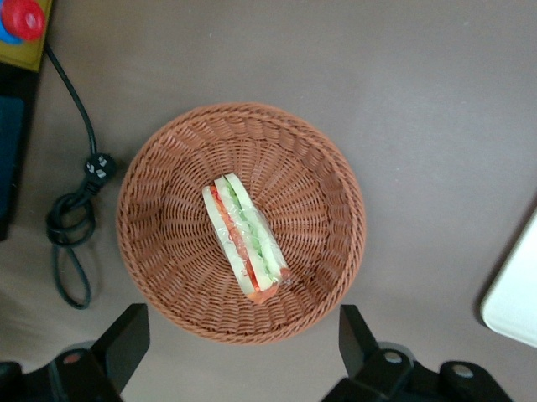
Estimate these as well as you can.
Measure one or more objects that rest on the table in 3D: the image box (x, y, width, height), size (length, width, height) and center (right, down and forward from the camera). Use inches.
black power cable: [44, 43, 72, 266], [13.0, 3.7, 1.2], [-9.5, -0.9, 16.5] in

